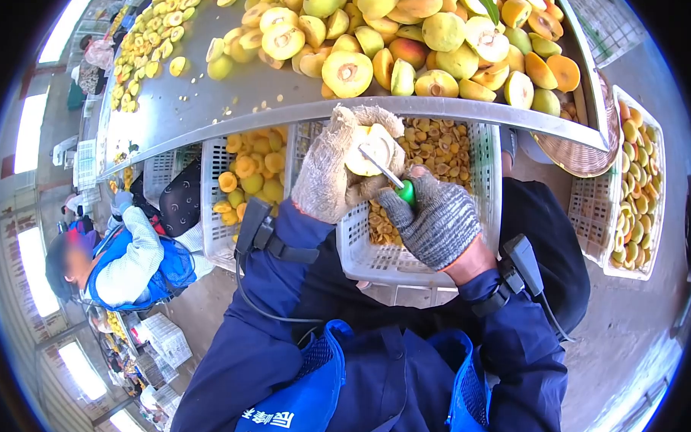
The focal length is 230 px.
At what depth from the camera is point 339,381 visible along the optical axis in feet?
0.64

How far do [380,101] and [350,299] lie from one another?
32.9 cm

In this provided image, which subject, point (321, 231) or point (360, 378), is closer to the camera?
point (360, 378)

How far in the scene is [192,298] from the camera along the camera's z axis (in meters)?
1.32

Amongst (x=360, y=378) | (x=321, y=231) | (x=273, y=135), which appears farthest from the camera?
(x=273, y=135)

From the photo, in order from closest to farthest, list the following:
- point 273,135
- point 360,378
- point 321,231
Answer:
point 360,378, point 321,231, point 273,135

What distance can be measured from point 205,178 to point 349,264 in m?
0.54

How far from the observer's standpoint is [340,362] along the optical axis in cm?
22.8

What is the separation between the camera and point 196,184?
26.33 inches

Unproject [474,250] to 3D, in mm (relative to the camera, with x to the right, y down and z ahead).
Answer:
(141, 36, 226)

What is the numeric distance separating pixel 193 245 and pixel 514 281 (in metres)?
0.95

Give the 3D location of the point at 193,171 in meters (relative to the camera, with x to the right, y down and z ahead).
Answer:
(-0.516, -0.155, 0.661)

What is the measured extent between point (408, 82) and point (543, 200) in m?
0.40

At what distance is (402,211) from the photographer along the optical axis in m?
0.23

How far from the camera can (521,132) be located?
1.742 feet

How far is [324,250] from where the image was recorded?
0.43m

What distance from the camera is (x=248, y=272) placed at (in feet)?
1.00

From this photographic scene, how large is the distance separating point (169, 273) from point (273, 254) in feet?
2.47

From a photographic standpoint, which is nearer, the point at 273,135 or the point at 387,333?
the point at 387,333

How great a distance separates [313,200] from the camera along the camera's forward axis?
0.23 meters

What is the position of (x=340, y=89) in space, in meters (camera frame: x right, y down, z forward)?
(-0.007, -0.176, 0.292)

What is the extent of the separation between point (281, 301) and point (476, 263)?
251 mm
